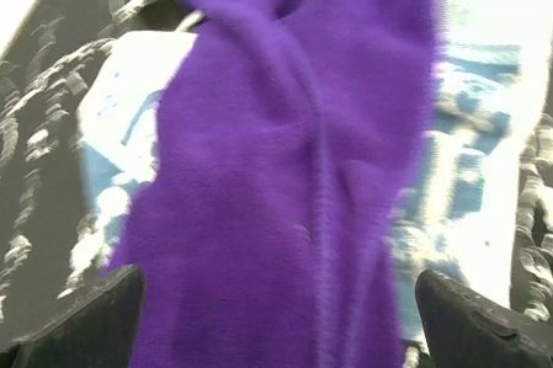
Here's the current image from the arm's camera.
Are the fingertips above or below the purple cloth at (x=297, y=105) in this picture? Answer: below
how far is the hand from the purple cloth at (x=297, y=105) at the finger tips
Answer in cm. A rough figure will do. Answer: 9 centimeters
